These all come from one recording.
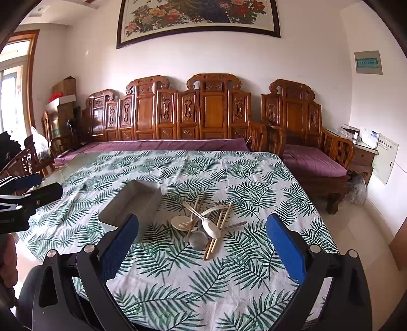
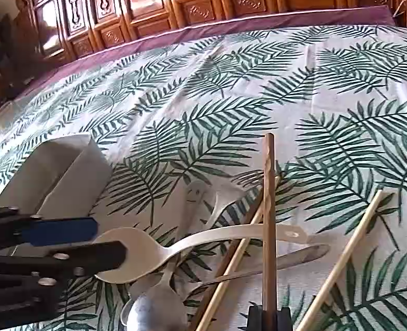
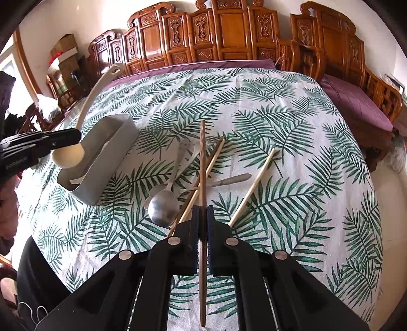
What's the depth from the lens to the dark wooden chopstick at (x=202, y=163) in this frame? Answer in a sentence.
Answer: It's roughly 0.5 ft from the lens.
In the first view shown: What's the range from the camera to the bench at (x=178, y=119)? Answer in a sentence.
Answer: It's roughly 4.8 ft from the lens.
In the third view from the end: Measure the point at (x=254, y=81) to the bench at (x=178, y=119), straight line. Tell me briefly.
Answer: Estimated: 2.8 ft.
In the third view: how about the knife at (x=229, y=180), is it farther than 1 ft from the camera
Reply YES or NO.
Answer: NO
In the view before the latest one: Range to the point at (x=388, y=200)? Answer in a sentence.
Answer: I'd say 0.7 ft.
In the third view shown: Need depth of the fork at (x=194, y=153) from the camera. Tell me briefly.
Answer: Roughly 0.9 ft from the viewpoint.
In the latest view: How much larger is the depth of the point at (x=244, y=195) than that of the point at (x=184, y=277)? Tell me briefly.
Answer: By about 0.2 ft.
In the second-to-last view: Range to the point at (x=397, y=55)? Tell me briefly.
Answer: About 1.3 ft.
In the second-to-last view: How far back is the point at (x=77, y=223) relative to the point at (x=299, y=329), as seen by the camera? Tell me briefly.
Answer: Looks like 0.2 ft.
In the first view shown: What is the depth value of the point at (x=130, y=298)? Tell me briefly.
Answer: Roughly 0.7 ft from the viewpoint.
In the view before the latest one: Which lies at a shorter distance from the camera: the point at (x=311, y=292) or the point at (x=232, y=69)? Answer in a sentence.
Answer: The point at (x=311, y=292) is closer to the camera.
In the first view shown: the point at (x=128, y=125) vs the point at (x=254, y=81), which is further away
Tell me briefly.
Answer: Farther: the point at (x=128, y=125)
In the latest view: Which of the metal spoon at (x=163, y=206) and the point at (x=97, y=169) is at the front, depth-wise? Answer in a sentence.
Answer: The metal spoon at (x=163, y=206) is closer.
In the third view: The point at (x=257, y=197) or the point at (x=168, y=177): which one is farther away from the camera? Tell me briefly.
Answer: The point at (x=168, y=177), I'd say.
